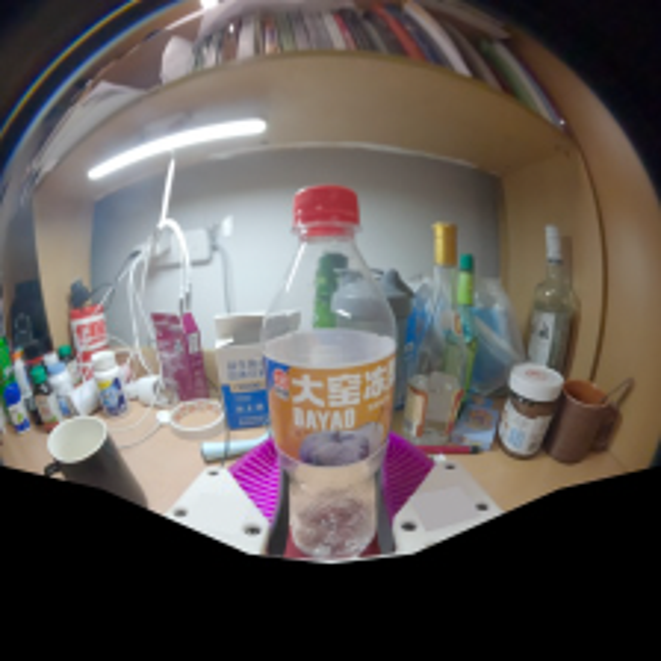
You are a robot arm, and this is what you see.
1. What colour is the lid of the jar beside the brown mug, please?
The lid of the jar is white.
2. Let me know the depth of the spot at pixel column 252, row 323.
~33.2 centimetres.
3. How far does the long lit lamp at pixel column 175, row 140 lie from the point of view of this shot?
~24.7 centimetres.
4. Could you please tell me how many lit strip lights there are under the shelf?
There is one lit strip light under the shelf.
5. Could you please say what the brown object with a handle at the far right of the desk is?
A brown mug
6. How far does the red cap at pixel column 329, row 210 lie from the point of view of this shot?
~8.8 centimetres.
